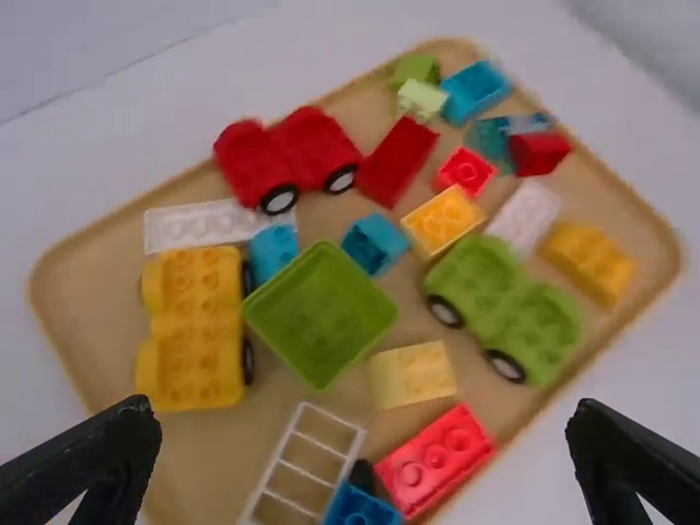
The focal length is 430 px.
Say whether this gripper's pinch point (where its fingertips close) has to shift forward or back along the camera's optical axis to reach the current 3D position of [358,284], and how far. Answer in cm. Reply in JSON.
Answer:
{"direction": "forward", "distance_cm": 15.0}

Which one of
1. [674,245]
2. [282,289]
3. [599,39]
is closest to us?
[282,289]

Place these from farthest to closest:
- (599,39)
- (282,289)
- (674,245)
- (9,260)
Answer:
(599,39) > (674,245) > (9,260) > (282,289)

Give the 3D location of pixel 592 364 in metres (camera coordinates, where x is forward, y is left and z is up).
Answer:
(0.279, -0.153, -0.065)

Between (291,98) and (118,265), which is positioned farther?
(291,98)

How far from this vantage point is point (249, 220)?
0.289m

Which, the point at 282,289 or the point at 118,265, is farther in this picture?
the point at 118,265

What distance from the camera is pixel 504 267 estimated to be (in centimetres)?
26.9

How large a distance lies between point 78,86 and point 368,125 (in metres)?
0.230

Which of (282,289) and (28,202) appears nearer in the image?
(282,289)

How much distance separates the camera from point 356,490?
0.229m

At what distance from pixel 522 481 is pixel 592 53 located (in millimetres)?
373

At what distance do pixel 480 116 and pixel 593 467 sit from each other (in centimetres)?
30.7

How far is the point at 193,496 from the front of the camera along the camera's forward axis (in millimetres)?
234

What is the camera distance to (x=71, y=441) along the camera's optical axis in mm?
70

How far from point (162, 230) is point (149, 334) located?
0.222ft

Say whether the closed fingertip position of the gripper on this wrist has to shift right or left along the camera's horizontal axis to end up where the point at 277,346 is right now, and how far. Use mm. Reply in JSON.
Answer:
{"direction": "left", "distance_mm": 44}

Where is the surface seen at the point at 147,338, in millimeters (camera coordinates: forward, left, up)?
(264, 132, -45)

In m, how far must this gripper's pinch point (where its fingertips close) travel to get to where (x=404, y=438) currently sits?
0.171

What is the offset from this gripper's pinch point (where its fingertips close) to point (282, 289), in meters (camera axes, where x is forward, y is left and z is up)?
(0.145, 0.043, 0.022)

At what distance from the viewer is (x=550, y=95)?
366mm

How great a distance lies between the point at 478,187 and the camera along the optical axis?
29.8 centimetres

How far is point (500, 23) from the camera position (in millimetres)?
395

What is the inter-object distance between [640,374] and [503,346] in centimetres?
10.9

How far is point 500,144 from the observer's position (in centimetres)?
32.4

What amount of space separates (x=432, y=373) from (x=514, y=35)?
0.326 m

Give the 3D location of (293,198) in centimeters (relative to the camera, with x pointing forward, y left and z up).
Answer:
(28.3, 4.4, 4.5)
